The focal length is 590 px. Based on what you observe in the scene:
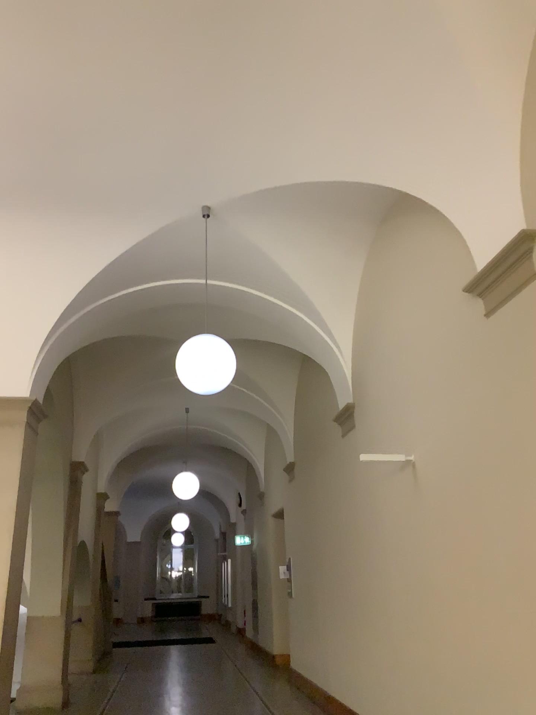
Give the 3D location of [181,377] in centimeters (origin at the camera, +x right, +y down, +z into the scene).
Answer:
(-68, 22, 473)

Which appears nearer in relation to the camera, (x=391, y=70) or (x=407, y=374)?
(x=391, y=70)

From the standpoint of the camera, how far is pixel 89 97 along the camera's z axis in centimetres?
409

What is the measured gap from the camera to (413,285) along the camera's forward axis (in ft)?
15.6

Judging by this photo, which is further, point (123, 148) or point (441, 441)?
point (123, 148)

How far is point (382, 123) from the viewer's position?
12.9 ft

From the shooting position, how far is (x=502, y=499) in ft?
11.4

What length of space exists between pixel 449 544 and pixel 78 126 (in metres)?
3.97

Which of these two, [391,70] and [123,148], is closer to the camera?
[391,70]

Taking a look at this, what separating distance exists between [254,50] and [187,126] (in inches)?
33.3

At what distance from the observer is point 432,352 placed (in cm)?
443

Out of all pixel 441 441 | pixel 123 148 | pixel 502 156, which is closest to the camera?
pixel 502 156

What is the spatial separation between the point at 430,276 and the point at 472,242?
0.68 meters

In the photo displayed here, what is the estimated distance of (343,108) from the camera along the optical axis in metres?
3.99

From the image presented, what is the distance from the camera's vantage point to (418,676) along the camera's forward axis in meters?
4.36

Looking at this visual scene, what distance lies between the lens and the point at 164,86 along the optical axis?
13.2 ft

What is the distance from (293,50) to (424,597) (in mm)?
3891

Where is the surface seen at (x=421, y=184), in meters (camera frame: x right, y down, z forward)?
(1.08, -1.15, 4.13)

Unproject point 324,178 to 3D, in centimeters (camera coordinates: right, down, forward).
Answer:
(45, -136, 472)

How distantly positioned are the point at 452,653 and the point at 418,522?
921 mm

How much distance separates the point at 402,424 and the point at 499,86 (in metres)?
2.64

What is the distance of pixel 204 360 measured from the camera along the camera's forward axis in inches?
181

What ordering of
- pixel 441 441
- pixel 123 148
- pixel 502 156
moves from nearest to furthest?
pixel 502 156, pixel 441 441, pixel 123 148
